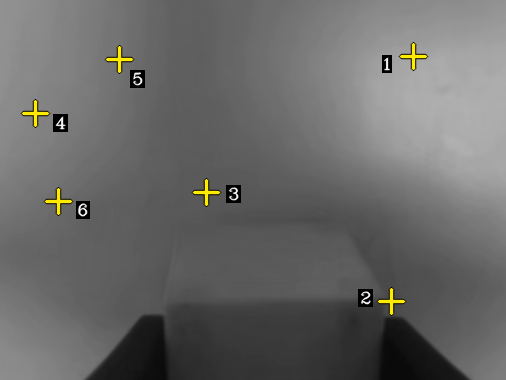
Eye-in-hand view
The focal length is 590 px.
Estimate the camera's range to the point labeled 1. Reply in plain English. I'd say 13.5 centimetres.
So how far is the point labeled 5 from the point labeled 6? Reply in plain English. Roughly 4.3 centimetres in a straight line.
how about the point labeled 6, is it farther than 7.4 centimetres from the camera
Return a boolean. True
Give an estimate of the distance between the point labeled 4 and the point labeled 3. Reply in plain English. roughly 4.8 centimetres
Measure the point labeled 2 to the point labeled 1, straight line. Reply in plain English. About 6.2 centimetres, straight-line.
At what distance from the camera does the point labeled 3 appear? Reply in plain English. About 15.3 centimetres from the camera.
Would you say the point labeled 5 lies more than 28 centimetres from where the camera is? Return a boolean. False
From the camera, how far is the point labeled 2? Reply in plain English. I'd say 15.4 centimetres.
